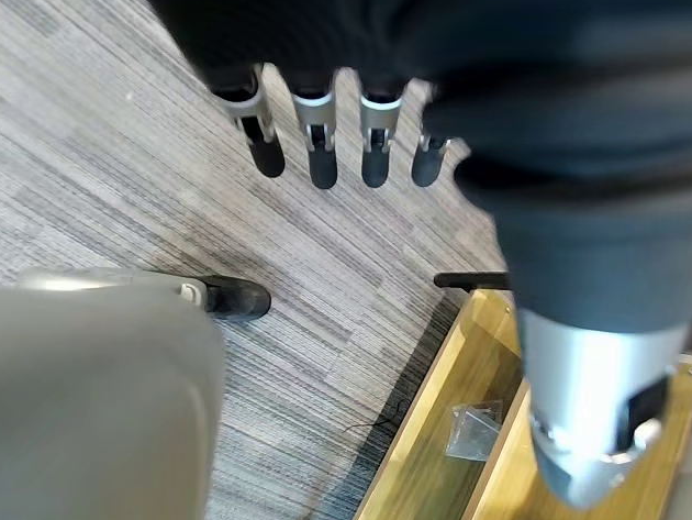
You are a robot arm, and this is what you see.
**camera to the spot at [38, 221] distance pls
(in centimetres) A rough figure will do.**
~49 cm.

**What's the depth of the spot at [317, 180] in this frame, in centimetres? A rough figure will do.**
~19 cm.

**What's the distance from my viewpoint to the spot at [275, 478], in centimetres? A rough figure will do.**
~60 cm.

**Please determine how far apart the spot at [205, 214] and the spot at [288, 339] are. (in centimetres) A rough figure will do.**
~26 cm.

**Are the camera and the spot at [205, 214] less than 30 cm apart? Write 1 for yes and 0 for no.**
0

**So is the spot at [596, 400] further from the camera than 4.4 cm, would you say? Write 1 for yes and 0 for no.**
1

